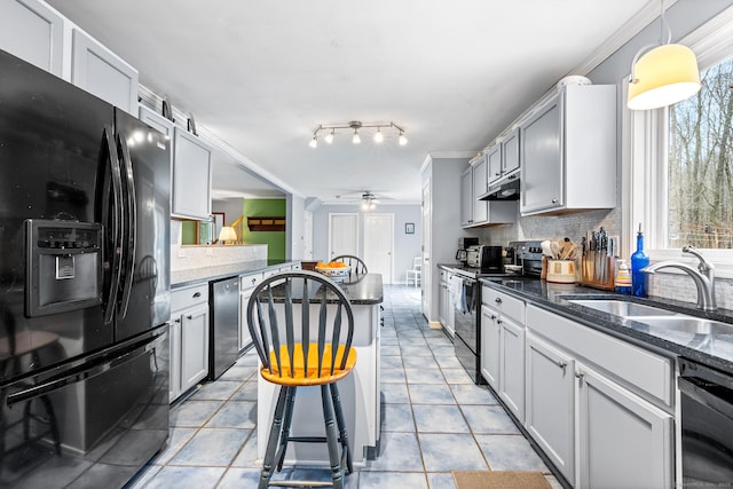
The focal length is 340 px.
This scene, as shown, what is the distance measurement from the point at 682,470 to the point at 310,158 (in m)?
4.58

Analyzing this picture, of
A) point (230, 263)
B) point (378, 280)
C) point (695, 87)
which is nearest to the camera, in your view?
point (695, 87)

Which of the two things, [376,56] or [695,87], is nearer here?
[695,87]

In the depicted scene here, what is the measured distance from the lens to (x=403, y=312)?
219 inches

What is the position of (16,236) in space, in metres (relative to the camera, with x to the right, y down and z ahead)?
(-1.06, -0.02, 1.04)

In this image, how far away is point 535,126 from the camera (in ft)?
7.98

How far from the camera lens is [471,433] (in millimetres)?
2031

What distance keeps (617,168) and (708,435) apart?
1630 mm

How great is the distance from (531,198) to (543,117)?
0.55 metres

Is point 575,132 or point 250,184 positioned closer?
point 575,132

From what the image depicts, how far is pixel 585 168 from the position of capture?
2.06 metres

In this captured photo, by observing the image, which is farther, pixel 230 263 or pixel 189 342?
pixel 230 263

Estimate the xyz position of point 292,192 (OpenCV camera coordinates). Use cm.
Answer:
(-158, -110, 734)

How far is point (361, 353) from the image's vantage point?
1710mm

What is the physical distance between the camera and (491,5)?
1747mm

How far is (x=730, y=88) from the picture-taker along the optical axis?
4.97 ft

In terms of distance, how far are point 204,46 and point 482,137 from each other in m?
2.95

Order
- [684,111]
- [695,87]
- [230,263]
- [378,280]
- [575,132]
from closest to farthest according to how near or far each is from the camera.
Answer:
[695,87] → [684,111] → [575,132] → [378,280] → [230,263]

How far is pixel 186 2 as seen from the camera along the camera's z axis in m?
1.73

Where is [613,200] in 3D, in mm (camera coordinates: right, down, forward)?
(1473, -260, 2049)

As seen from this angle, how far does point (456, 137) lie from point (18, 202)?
3.70 m

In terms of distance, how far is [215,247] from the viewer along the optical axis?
158 inches

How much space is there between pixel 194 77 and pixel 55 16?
1.12 metres
